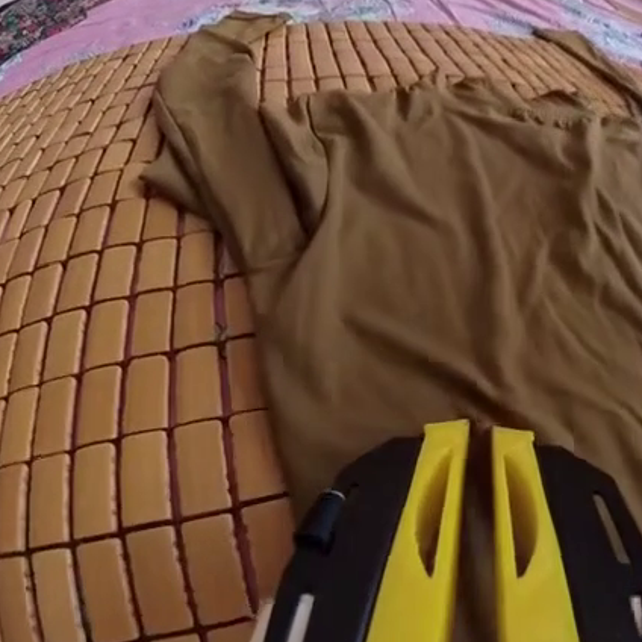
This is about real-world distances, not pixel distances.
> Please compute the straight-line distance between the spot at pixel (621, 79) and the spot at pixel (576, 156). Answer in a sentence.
The distance from the spot at pixel (621, 79) to the spot at pixel (576, 156) is 37.0 cm.
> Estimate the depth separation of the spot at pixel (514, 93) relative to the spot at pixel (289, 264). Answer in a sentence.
The depth gap between the spot at pixel (289, 264) and the farther spot at pixel (514, 93) is 18.2 cm.
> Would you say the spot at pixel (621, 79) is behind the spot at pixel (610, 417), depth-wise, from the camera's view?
yep
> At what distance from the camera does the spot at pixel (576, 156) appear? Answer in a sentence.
In camera coordinates, the spot at pixel (576, 156) has a depth of 39.0 cm.
